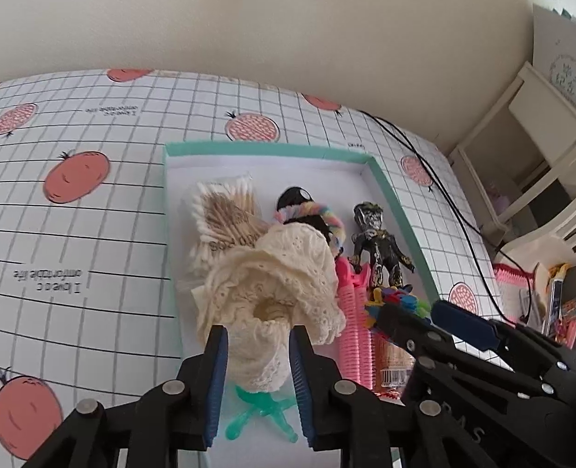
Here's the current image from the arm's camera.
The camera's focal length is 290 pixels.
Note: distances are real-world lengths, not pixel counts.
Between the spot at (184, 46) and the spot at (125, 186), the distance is 29 cm.
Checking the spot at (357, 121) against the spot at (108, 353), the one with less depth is the spot at (108, 353).
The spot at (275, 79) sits 43 cm from the camera.
